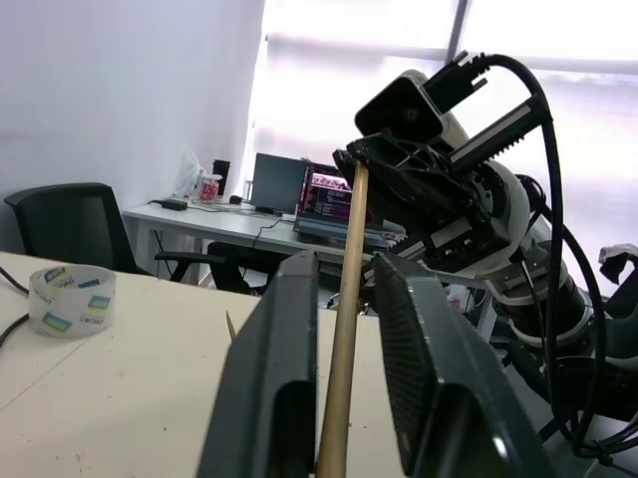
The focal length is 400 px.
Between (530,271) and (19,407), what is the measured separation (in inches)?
17.87

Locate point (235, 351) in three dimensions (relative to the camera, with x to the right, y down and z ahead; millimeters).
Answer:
(-14, 19, 68)

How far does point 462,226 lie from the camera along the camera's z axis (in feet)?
0.651

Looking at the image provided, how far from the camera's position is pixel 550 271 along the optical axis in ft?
0.787

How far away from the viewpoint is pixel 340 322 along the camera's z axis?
3.85 inches

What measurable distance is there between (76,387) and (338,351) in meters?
0.416

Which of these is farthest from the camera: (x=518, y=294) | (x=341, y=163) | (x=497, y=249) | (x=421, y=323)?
(x=518, y=294)

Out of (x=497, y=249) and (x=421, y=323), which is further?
(x=497, y=249)

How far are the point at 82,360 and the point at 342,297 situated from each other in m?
0.456

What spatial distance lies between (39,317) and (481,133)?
0.533 meters

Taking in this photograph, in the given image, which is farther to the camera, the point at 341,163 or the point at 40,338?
the point at 40,338

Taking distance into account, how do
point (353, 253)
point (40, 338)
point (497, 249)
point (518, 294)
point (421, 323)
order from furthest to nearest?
point (40, 338) > point (518, 294) > point (497, 249) > point (353, 253) > point (421, 323)

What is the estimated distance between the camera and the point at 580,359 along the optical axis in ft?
1.058

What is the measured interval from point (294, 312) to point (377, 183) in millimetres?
117

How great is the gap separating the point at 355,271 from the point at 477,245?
11.4cm

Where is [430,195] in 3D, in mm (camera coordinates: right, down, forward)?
(53, -21, 184)

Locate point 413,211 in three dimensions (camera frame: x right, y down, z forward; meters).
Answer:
(0.048, -0.014, 0.195)

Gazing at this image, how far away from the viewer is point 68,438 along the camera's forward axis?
1.086 ft

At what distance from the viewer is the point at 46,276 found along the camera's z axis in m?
0.524

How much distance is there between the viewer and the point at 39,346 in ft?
1.508

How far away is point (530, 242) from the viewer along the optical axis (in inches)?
10.90

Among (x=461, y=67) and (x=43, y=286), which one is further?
(x=43, y=286)

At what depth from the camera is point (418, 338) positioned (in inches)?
2.57
